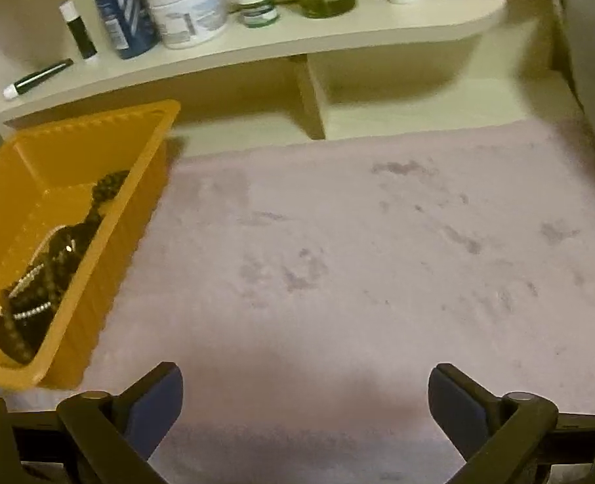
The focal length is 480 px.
What depth would a depth sensor at the camera report for the spot at pixel column 592, row 442? Roughly is fine. Approximately 0.07m
depth of the spot at pixel column 550, row 65
Roughly is fine. Approximately 0.42m
What depth would a depth sensor at the camera report for the spot at pixel column 197, row 355? Roughly is fine. Approximately 0.29m
Tell me how far into the scene the spot at pixel column 324, row 196 sits, measured from the camera. Roughly is fine. Approximately 0.37m
I wonder if the spot at pixel column 285, row 75 is further away from the camera than the spot at pixel column 281, row 10. Yes
How far into the scene is the spot at pixel column 247, row 33, counting from the camera? Roughly is fine. Approximately 0.38m
Please determine how far apart the spot at pixel column 281, row 10 and the spot at pixel column 197, row 355 are. Roughly is fine. Approximately 0.29m
Can you estimate how far the spot at pixel column 324, row 196 is from the spot at pixel column 550, row 65? Roughly is fine. Approximately 0.27m
